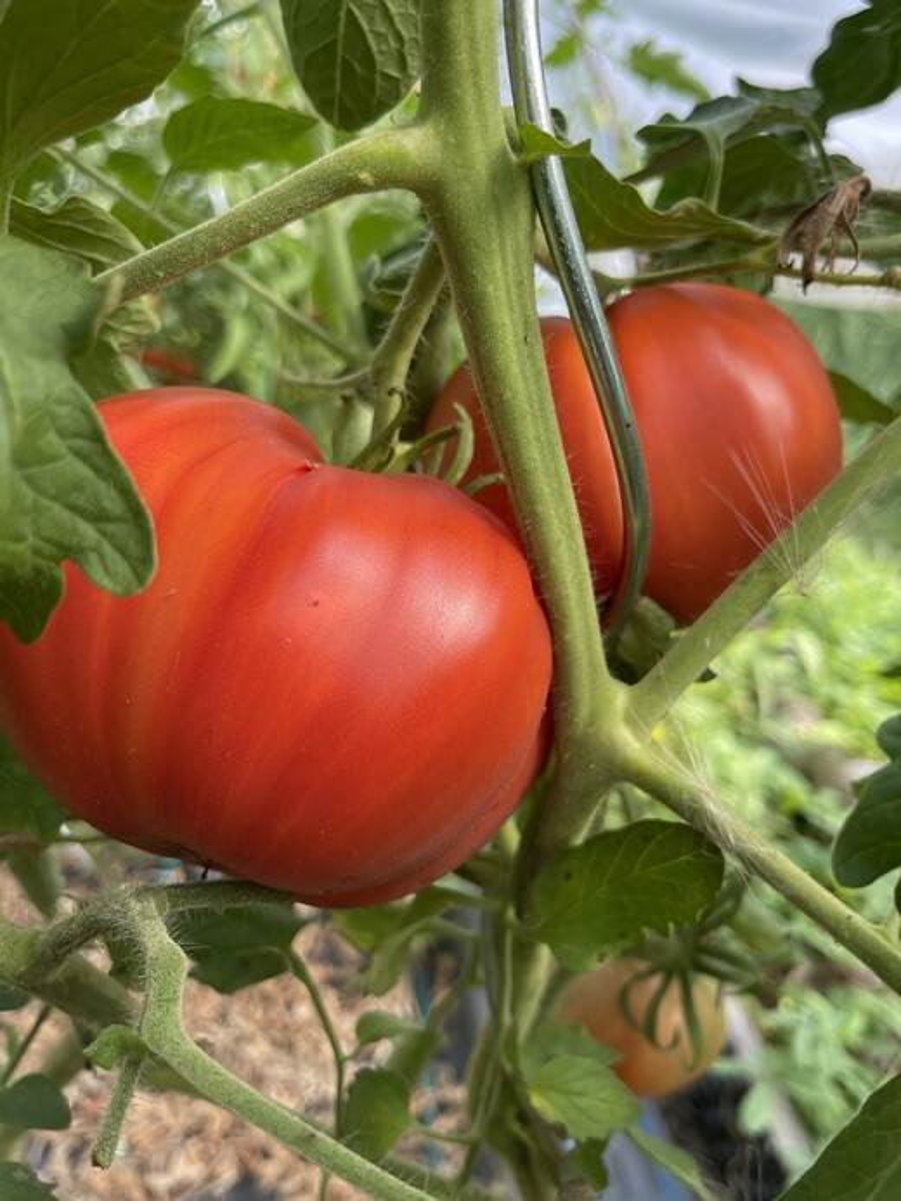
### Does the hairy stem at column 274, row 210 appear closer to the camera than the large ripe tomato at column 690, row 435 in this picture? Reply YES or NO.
YES

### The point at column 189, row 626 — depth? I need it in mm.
323 mm

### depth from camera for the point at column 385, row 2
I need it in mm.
386 mm

